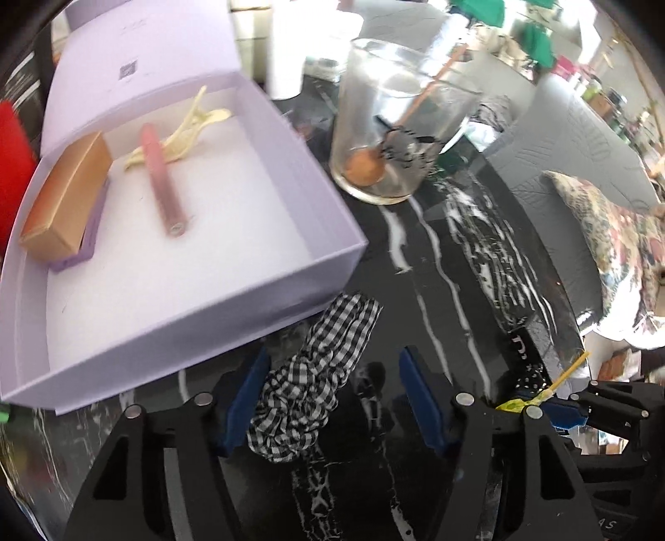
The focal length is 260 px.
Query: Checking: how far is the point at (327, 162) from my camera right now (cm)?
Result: 20.5 centimetres
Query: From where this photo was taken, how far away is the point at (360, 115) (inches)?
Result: 5.0 inches
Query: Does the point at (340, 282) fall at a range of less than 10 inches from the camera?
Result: yes
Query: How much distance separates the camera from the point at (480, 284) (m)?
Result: 0.177 metres
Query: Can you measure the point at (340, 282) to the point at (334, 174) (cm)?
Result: 10.6 centimetres
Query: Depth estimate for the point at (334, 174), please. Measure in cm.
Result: 18.9 centimetres
